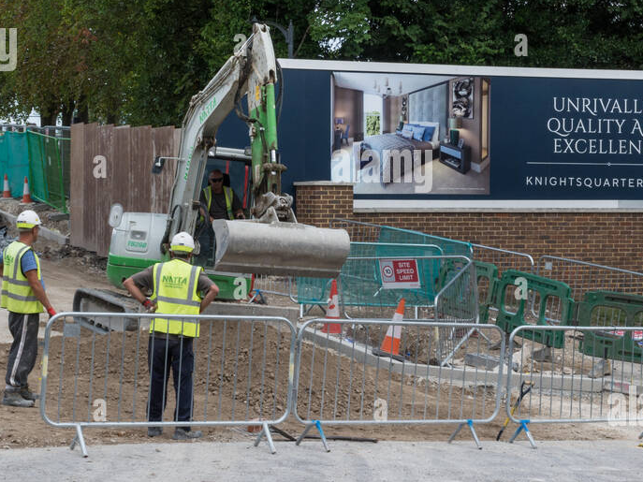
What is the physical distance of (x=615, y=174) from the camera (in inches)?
928

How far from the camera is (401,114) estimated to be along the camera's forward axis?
22.3 m

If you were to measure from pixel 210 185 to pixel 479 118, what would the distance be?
717 cm

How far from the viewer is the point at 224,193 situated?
17.5m

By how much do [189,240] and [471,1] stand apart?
797 inches

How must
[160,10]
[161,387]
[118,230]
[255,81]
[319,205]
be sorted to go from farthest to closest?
[160,10], [319,205], [118,230], [255,81], [161,387]

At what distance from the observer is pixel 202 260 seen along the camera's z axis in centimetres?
1672

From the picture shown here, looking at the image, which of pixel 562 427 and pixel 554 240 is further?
pixel 554 240

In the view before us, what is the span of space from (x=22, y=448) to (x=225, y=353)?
122 inches

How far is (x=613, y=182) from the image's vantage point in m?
23.6

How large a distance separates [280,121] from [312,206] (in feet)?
5.54

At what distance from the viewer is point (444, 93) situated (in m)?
22.5

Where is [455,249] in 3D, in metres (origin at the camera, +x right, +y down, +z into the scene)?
(2.17, 0.14, 19.75)

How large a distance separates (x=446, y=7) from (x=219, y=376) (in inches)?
727

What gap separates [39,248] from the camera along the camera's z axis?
26.5 meters

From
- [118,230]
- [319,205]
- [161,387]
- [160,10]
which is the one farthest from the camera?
[160,10]

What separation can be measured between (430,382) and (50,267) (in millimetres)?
11428

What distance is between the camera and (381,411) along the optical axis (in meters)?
12.5

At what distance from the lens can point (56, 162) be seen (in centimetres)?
2959

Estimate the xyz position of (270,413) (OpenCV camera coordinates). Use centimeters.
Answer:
(-50, 171, 1221)

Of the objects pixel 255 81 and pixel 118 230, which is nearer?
pixel 255 81

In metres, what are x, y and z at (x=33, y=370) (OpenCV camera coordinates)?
(-3.08, 1.38, 13.32)
